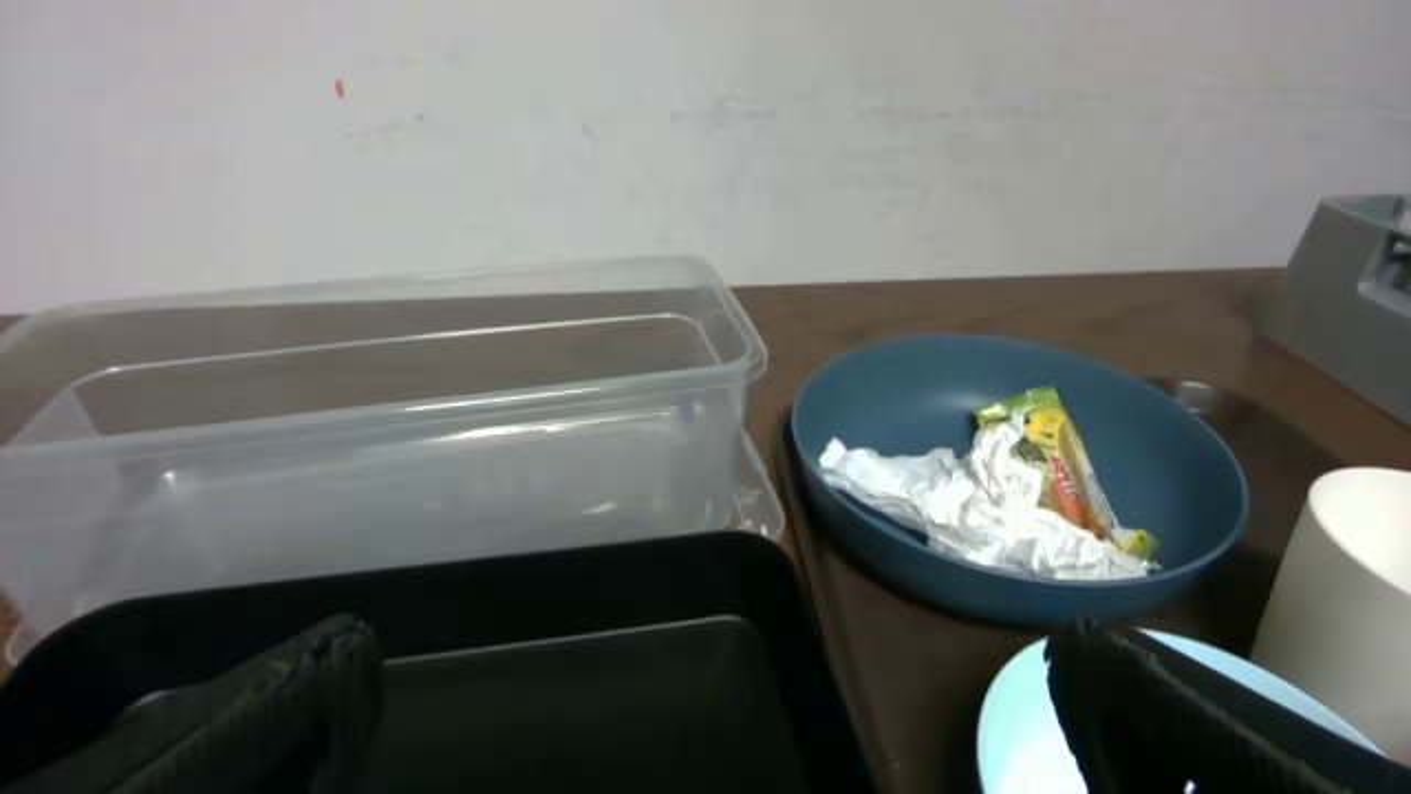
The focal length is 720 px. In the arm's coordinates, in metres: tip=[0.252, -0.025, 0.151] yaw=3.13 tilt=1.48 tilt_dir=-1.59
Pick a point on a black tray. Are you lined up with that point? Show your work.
Black tray: pixel (609, 669)
Spot straight below the gripper: below the picture
Error right in the picture ≈ -0.035 m
Error up in the picture ≈ 0.122 m
Picture right, in the arm's axes = (cos(yaw), sin(yaw)) = (cos(3.13), sin(3.13)) = (-1.000, 0.012)
Picture up, in the arm's axes = (-sin(yaw), cos(yaw)) = (-0.012, -1.000)
Move = error right × picture right + error up × picture up = -0.035 × (-1.000, 0.012) + 0.122 × (-0.012, -1.000) = (0.034, -0.122) m
New position = tip + move = (0.252, -0.025) + (0.034, -0.122) = (0.286, -0.147) m
Distance to move = √(0.034² + (-0.122)²) = 0.127 m
Lined up (within 0.02 m)? 0.127 ≥ 0.02, so no
